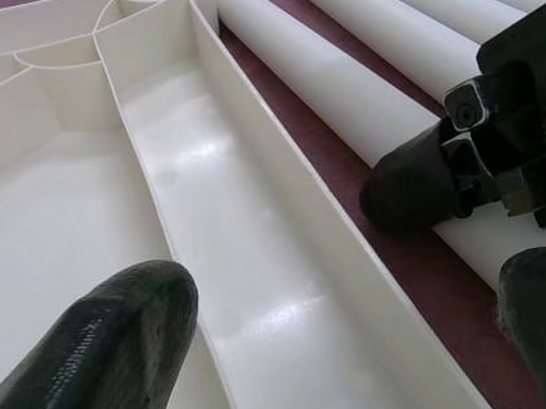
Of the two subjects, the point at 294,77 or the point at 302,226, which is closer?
the point at 302,226

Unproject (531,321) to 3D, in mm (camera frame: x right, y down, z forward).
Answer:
(45, 20, 86)

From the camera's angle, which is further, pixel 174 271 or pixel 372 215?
pixel 372 215

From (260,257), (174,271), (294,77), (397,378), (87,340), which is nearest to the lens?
(87,340)

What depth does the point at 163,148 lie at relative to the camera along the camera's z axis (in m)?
0.266

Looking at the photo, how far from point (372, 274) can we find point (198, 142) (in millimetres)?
137

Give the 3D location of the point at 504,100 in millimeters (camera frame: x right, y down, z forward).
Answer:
(68, -31, 152)

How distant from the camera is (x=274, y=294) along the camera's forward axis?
0.623 feet

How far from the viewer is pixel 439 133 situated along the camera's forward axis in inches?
7.09

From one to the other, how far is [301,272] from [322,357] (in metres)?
0.038

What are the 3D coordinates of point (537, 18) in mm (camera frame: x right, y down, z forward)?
(73, -52, 143)

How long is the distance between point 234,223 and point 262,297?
0.042 m

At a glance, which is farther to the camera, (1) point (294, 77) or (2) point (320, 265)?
(1) point (294, 77)

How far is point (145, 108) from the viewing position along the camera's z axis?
295 mm

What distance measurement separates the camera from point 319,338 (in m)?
0.173

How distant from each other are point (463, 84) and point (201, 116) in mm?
159

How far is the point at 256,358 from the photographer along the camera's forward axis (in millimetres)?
170

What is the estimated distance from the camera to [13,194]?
0.835ft

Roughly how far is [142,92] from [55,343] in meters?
0.258

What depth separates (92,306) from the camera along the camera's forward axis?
72mm

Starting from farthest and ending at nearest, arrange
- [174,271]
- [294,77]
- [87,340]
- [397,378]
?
[294,77]
[397,378]
[174,271]
[87,340]

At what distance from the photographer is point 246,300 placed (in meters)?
0.189

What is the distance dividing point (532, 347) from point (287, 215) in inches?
5.49
